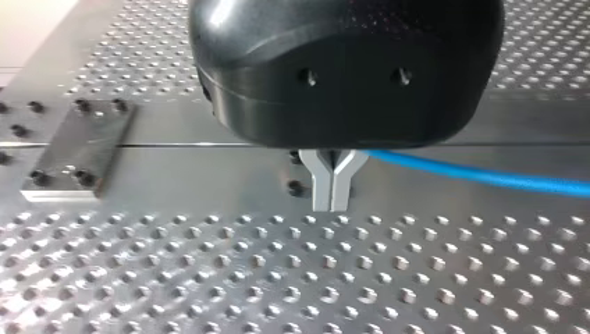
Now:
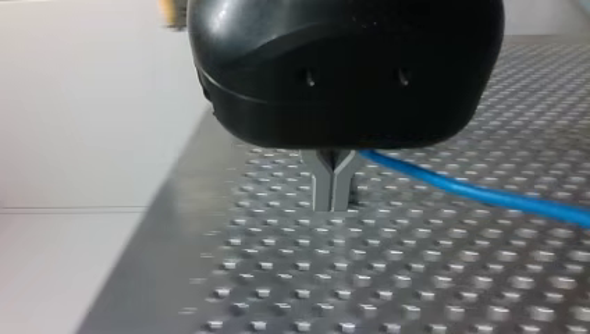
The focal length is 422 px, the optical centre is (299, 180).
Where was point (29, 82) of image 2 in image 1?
out of view
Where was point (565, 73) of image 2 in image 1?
out of view
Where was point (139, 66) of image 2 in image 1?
out of view
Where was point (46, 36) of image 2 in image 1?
out of view
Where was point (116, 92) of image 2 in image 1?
out of view
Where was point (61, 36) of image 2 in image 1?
out of view
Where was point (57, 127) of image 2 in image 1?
out of view
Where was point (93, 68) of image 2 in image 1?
out of view
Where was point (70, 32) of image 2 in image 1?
out of view
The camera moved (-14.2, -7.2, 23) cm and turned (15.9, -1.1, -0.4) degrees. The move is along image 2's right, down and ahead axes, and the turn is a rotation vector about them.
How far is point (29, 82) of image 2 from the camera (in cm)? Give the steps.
Same point in image 1: out of view, so can't triangulate
Estimated depth ≈ 123.5 cm
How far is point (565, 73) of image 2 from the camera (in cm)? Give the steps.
Same point in image 1: out of view, so can't triangulate
Estimated depth ≈ 50.5 cm
